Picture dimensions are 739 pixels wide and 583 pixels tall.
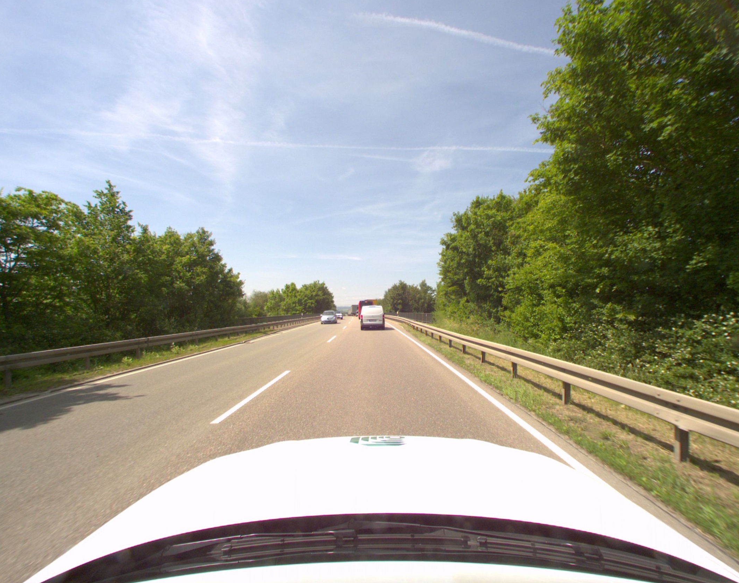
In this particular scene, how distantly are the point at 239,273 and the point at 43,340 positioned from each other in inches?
748

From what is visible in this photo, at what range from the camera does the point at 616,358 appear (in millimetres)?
7217

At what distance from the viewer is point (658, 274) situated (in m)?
6.30

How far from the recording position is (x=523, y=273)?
1261 cm

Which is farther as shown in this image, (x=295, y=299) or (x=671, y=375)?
(x=295, y=299)

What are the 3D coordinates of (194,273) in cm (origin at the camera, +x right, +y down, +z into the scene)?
(-1065, -102, 2076)

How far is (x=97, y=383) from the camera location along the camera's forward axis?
7647 mm

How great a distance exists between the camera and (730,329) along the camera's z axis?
213 inches

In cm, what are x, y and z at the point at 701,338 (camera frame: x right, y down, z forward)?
(566, 81, 567)

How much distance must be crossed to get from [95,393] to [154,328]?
1135cm

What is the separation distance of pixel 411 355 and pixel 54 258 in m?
14.0

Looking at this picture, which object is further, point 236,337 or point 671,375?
point 236,337

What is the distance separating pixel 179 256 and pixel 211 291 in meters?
3.35

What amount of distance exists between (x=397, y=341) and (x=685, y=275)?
1146 centimetres

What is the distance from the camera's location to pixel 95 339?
512 inches

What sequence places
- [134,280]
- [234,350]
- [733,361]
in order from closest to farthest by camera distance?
[733,361]
[234,350]
[134,280]

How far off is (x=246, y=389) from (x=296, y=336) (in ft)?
48.1

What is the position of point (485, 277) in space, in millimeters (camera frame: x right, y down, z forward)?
(5681, -663, 16528)

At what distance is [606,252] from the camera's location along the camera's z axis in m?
6.73

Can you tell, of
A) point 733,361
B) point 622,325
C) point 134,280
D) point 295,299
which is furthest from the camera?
point 295,299

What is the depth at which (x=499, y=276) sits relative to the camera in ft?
49.0

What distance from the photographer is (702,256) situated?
6083 millimetres

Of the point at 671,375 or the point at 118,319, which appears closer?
the point at 671,375
